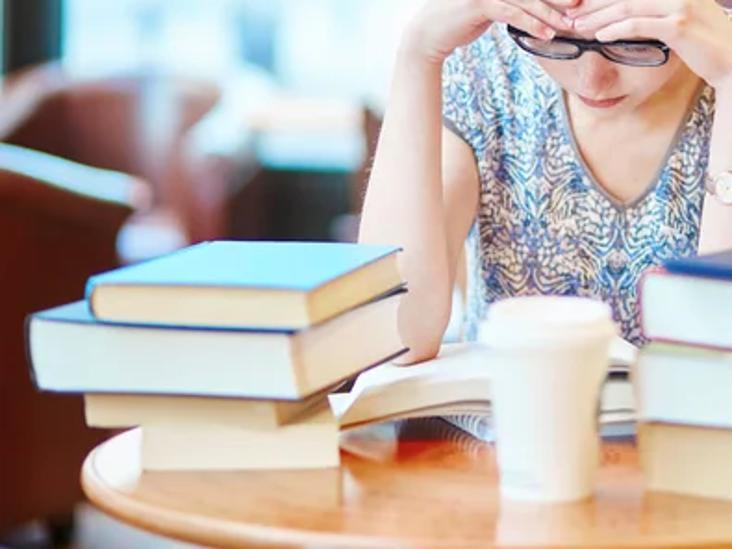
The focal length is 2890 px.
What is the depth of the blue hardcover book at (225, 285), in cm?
205.1
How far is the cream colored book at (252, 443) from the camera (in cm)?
209.4
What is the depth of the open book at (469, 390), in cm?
218.2
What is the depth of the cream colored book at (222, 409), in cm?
208.8
